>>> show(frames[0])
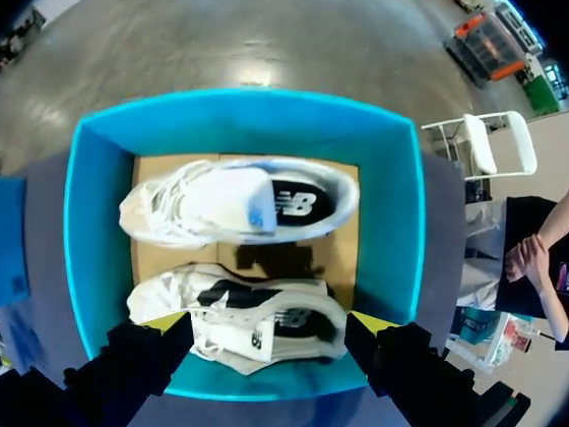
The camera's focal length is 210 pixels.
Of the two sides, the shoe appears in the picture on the left.
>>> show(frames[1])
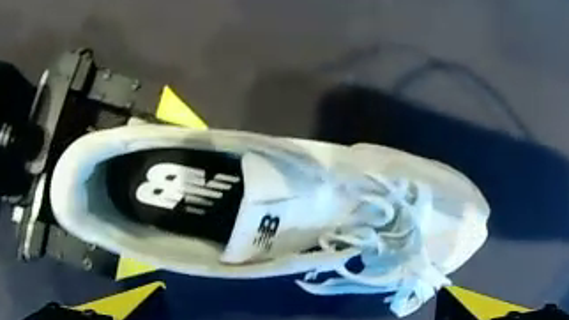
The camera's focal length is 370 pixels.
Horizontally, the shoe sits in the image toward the right.
